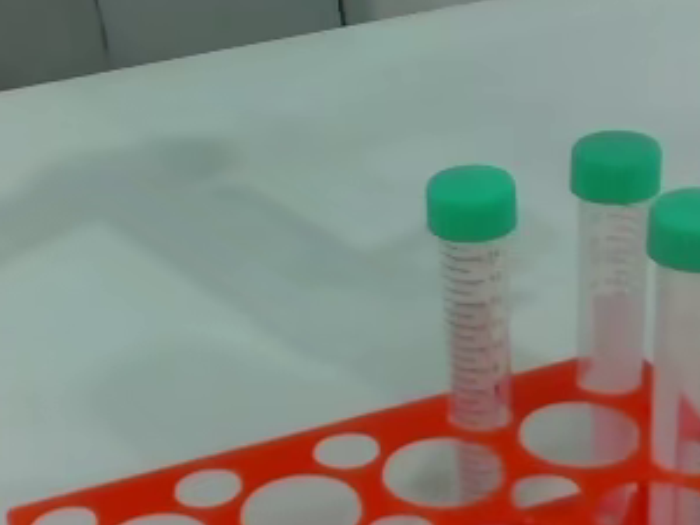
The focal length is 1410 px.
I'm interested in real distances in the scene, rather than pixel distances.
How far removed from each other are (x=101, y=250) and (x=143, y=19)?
1.36m

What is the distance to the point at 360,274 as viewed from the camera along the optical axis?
1.832 feet

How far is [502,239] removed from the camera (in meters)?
0.32

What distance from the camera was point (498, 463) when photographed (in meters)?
0.34

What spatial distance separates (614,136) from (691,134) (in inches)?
12.72

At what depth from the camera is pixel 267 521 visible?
1.395 ft

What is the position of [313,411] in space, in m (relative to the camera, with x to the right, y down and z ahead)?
(-0.012, 0.051, 0.476)

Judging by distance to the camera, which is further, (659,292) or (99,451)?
(99,451)

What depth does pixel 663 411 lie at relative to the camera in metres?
0.33

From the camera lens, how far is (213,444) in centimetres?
46.4

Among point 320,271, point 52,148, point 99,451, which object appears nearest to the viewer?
point 99,451

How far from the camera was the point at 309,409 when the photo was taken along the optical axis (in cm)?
47.8

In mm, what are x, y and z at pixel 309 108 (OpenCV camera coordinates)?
(-20, -77, 705)

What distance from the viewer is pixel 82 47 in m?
1.89

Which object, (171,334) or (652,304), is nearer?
(652,304)

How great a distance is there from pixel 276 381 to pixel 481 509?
178 millimetres

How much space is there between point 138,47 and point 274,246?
138.5cm

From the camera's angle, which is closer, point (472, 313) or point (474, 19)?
point (472, 313)

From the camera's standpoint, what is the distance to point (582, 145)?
33.7 cm

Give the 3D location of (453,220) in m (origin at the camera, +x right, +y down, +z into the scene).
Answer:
(0.023, -0.009, 0.321)

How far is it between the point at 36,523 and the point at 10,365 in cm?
19.4

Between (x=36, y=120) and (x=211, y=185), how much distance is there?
131 millimetres

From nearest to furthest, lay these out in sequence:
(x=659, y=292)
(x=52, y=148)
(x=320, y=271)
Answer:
(x=659, y=292), (x=320, y=271), (x=52, y=148)
